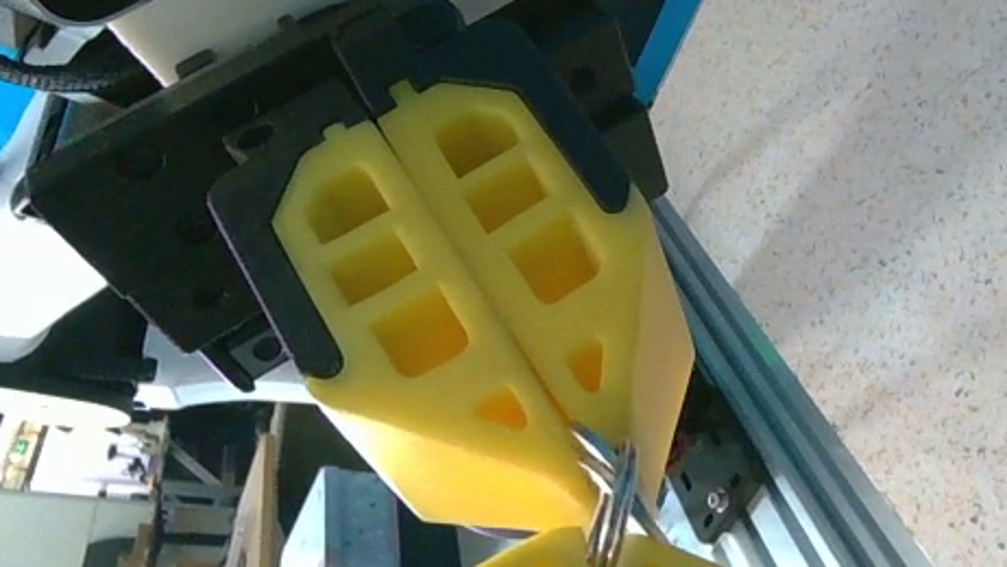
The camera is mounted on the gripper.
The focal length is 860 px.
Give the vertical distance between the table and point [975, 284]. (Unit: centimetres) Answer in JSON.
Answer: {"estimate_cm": 0.0}
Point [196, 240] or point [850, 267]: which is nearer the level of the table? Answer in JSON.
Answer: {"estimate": "point [850, 267]"}
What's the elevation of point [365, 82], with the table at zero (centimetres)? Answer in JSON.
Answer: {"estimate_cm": 32.2}
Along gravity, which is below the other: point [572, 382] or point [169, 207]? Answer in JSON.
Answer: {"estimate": "point [572, 382]"}
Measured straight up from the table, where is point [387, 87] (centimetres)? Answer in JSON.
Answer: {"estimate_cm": 31.9}
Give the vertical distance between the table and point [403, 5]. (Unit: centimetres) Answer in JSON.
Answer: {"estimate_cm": 31.8}
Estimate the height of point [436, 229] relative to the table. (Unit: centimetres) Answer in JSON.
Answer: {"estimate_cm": 31.2}
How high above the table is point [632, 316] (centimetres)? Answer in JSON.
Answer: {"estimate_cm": 29.0}
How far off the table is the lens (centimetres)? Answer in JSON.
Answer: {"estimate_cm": 34.5}
